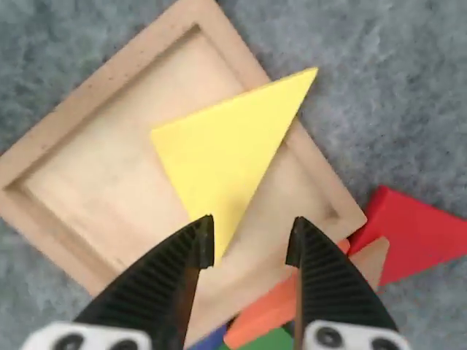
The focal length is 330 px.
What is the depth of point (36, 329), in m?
0.17
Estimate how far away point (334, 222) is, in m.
0.15
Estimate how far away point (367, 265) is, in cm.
15.7
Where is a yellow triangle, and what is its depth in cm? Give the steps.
Location: (227, 146)
Edges: (176, 119), (268, 167)
Size in the image = √((268 − 176)² + (167 − 119)²) = 104 px
Actual size ≈ 4.2 cm
Distance = focal length × actual size / size in the image = 330 × 4.2 / 104 = 13.3 cm
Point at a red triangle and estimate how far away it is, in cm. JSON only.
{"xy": [416, 230], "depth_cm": 15.7}
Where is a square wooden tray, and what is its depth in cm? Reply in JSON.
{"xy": [87, 109], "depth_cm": 13.3}
